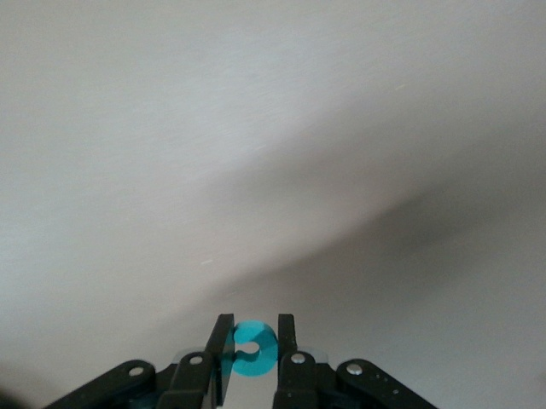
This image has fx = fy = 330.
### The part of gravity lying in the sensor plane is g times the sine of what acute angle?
13 deg

